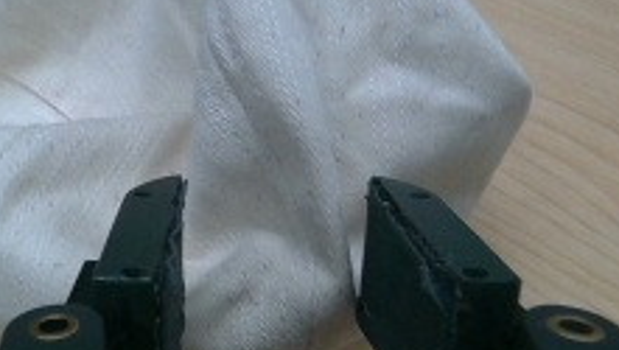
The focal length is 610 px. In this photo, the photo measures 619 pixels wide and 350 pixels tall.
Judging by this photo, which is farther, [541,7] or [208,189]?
[541,7]

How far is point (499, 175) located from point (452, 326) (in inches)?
5.18

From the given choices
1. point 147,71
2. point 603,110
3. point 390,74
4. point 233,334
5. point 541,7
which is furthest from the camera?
point 541,7

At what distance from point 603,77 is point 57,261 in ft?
0.667

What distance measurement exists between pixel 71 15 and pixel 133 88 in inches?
1.26

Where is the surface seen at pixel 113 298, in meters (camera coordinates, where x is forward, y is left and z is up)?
(0.069, 0.023, -0.014)

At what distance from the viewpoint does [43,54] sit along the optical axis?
0.176m

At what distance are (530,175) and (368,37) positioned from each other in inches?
3.93

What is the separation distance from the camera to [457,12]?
0.410 ft

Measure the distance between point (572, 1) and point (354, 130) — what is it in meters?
0.193

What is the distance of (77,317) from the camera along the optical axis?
0.215 ft

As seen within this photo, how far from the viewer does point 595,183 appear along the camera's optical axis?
7.85 inches

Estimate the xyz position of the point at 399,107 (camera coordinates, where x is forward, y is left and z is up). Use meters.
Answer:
(0.121, -0.017, 0.013)

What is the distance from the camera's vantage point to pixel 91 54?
177mm

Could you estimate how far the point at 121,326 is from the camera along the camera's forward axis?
6.9cm

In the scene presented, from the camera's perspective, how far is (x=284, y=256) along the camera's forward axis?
0.328 feet

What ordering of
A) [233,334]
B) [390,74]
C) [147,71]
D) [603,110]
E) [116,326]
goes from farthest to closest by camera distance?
[603,110] > [147,71] > [390,74] > [233,334] > [116,326]

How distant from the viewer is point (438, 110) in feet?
0.406

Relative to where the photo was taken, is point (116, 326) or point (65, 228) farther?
point (65, 228)

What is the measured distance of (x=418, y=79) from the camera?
0.124m

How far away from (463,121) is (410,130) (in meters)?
0.013

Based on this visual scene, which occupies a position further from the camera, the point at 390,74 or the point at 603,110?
the point at 603,110

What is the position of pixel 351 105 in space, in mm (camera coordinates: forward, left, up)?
(118, -7, 13)
